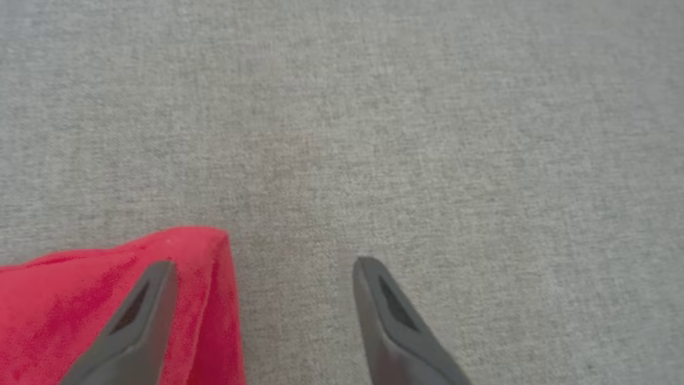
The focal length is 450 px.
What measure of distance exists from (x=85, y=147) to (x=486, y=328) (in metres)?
0.132

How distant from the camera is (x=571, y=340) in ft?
0.444

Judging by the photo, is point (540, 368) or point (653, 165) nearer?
point (540, 368)

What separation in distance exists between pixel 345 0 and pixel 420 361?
13.4 cm

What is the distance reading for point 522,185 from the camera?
15.2cm

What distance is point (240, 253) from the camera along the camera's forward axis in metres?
0.125

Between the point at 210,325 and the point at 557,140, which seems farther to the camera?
the point at 557,140

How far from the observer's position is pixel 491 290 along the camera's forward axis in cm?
13.6

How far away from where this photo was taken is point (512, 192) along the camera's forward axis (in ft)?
0.492

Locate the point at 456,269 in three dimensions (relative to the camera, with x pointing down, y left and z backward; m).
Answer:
(0.023, -0.034, -0.136)

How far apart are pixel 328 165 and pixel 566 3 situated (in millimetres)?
117

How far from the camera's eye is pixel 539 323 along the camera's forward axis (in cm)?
13.5

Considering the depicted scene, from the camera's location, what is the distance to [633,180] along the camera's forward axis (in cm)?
16.2

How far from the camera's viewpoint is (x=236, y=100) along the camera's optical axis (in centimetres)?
14.5

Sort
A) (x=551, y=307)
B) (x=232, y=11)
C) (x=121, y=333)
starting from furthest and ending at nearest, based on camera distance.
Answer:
(x=232, y=11), (x=551, y=307), (x=121, y=333)

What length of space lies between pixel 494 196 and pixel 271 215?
71 mm

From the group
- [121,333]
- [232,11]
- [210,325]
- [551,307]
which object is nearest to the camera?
[121,333]

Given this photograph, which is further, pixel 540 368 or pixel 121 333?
pixel 540 368

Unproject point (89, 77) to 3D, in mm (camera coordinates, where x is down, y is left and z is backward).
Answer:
(-37, 81, -140)

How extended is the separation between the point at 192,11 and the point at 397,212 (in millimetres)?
98

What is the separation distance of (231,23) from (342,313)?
0.105 meters

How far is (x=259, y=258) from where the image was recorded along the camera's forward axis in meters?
0.126

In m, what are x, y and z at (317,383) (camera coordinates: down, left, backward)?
(0.052, 0.006, -0.116)
